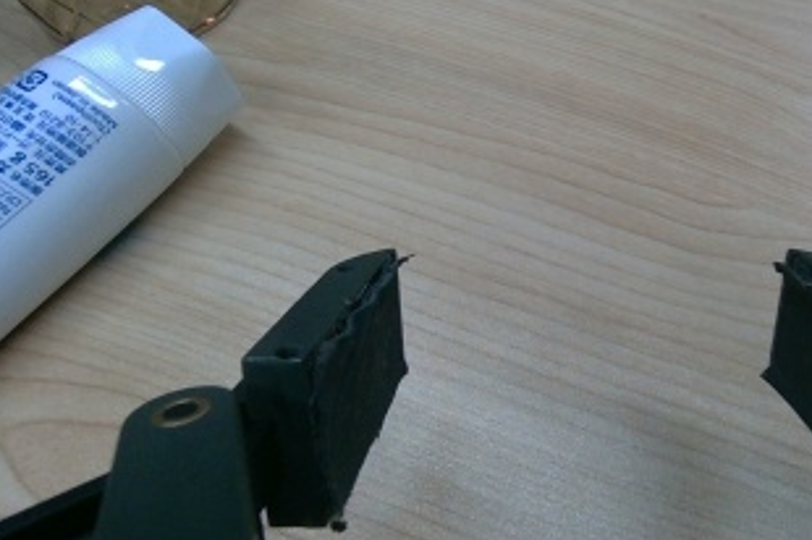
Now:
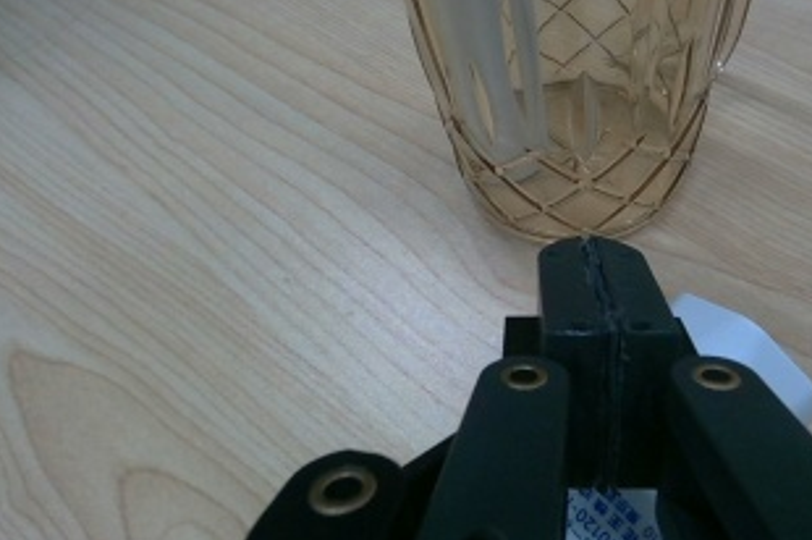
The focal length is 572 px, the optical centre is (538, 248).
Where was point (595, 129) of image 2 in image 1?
out of view
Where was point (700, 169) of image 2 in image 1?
[248, 2]
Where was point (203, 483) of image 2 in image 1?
out of view
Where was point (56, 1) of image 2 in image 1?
out of view
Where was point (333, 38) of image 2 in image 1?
out of view
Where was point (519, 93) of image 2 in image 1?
out of view
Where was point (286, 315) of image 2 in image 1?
out of view
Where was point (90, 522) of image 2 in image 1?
out of view
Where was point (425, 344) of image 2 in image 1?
out of view
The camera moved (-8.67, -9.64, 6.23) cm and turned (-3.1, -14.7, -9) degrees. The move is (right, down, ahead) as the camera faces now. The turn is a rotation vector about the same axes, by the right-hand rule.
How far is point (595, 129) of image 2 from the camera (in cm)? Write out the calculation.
In image 1: out of view, so can't triangulate
Depth ≈ 13.4 cm
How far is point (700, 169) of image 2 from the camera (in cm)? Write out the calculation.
In image 1: (248, 2)
Lens distortion: small
Without the rotation = (248, 2) rotated by (3.1, 14.7, 9) degrees = (450, -43)
Parallax in x = 450 - 700 = -250 px
Pixels from centre = 450 - 538 = -88 px
Depth = (focal length · move right - pixels from centre · move ahead) / parallax = (572 · (-8.67) - (-88) · 6.23) / (-250) = (-4959.24 - (-548.24)) / (-250) = -4411 / (-250) = 17.6 cm
